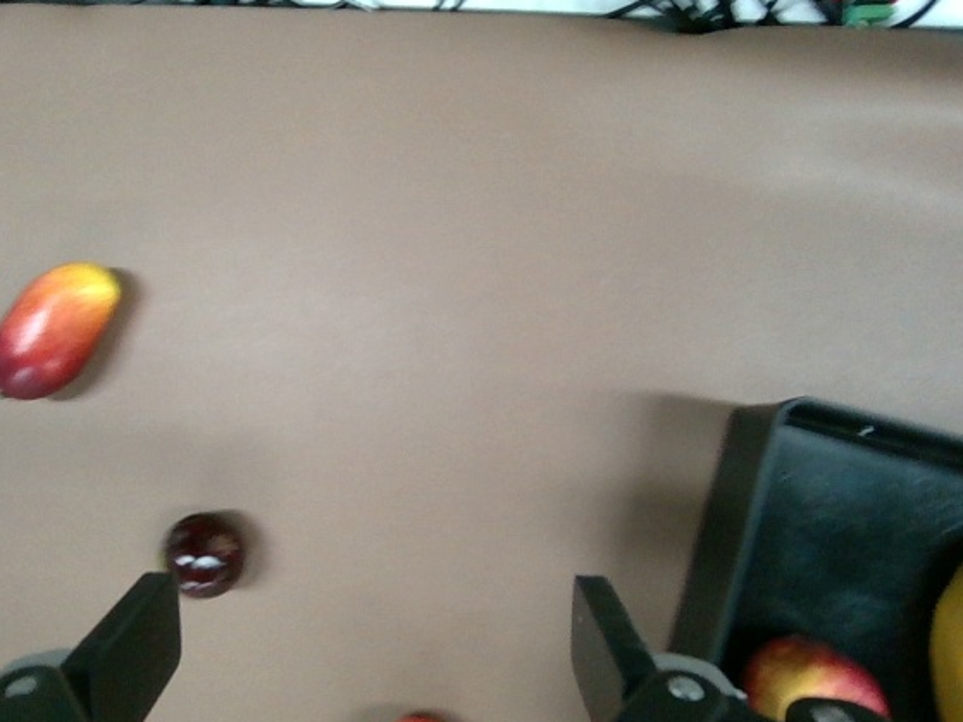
Is the list [the small dark round fruit at pixel [205, 552], the apple] already sorted by image x from smallest to largest, with x growing rightward? Answer: yes
Looking from the camera, on which side of the mango would you find the apple, left or right? Answer: right
Sliding the camera sideways to get the mango out of the shot quickest, which way should it move, right or left? Answer: right
